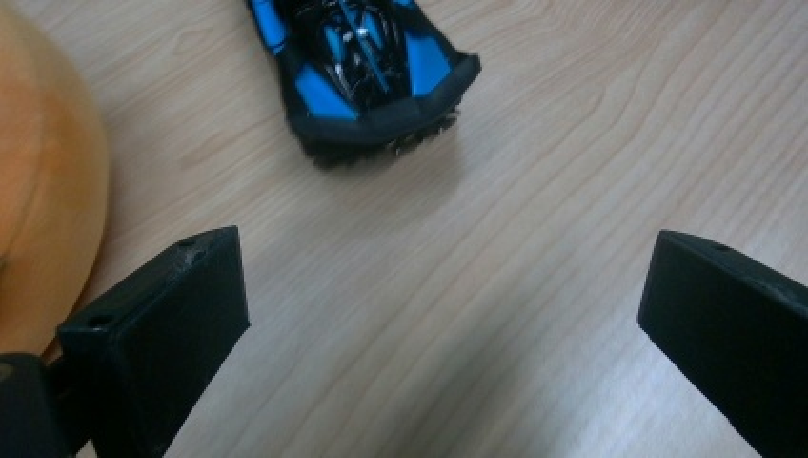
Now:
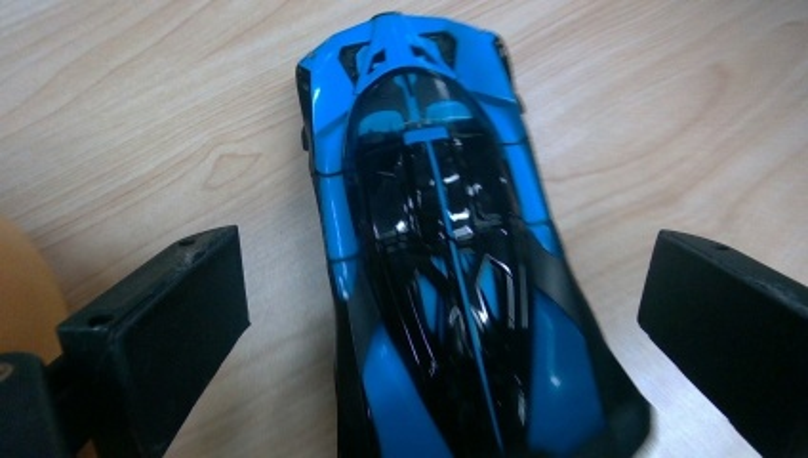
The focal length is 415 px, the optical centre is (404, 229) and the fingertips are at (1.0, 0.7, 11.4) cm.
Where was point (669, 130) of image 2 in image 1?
out of view
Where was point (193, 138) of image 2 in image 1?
[160, 27]
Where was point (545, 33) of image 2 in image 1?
out of view
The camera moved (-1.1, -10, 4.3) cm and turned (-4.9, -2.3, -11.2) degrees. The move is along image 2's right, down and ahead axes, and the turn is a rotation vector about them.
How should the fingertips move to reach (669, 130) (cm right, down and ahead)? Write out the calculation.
Match in image 1: out of view, so can't triangulate
Estimated depth: about 14.8 cm
Right of the camera: about 9.6 cm
Down from the camera: about -3.6 cm
From the fingertips = (right, down, depth) - fingertips = (9.6, -3.6, 14.8) - (1.0, 0.7, 11.4) = (8.6, -4.3, 3.4) cm
Between the fingers? no
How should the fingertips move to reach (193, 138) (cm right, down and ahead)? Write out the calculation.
Match in image 1: (160, 27)
Lens distortion: small
With the camera's turn undone = (160, 27) rotated by (4.9, 2.3, 11.2) degrees = (218, -58)
Disparity in y = -58 - 138 = -196 px
Pixels from centre = -58 - 229 = -287 px
Depth = (focal length * move down - pixels from centre * move ahead) / disparity = (415 * (-10) - (-287) * 4.3) / (-196) = (-4150 - (-1234.1)) / (-196) = -2915.9 / (-196) = 14.9 cm
Right of the camera = (x - centre x) * depth / focal length = (193 - 404) * 14.9 / 415 = -7.6 cm
Down from the camera = (y - centre y) * depth / focal length = (138 - 229) * 14.9 / 415 = -3.3 cm
From the fingertips = (right, down, depth) - fingertips = (-7.6, -3.3, 14.9) - (1.0, 0.7, 11.4) = (-8.6, -4.0, 3.5) cm
Between the fingers? no
